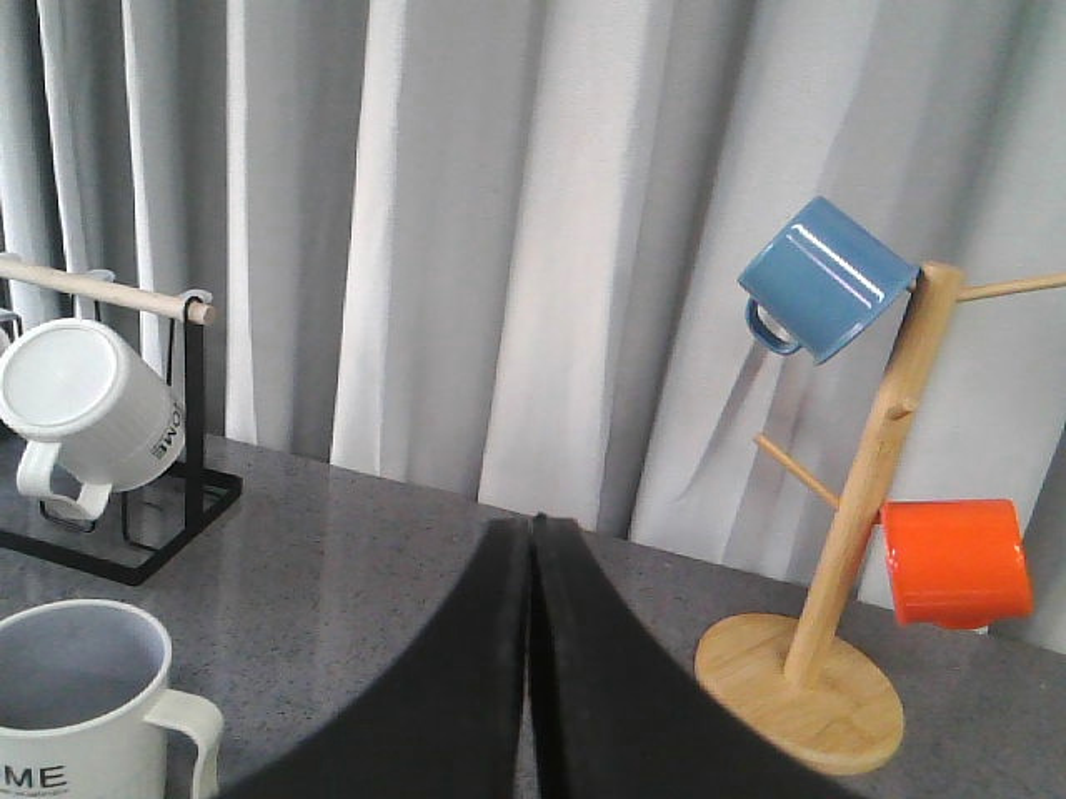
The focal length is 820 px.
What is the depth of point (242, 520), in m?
0.62
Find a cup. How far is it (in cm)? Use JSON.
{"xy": [823, 278], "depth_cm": 42.8}
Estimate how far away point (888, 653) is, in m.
0.59
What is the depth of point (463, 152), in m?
0.62
